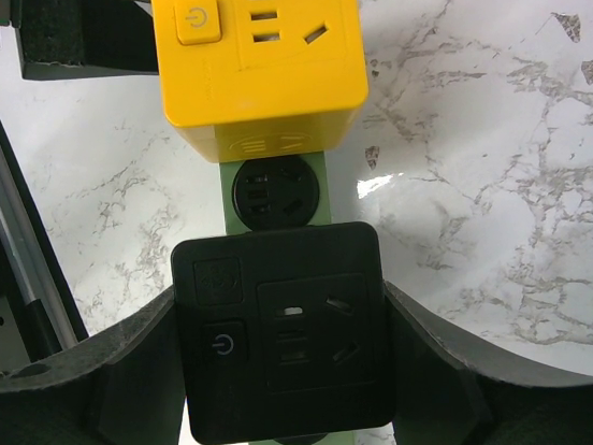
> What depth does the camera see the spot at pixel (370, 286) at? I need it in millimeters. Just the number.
121
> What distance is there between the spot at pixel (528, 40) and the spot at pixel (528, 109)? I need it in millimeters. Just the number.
28
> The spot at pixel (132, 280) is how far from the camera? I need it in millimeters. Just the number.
258
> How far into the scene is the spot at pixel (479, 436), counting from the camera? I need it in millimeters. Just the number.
66
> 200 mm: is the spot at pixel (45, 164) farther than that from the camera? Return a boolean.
true
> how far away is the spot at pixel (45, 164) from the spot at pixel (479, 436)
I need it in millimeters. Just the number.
309
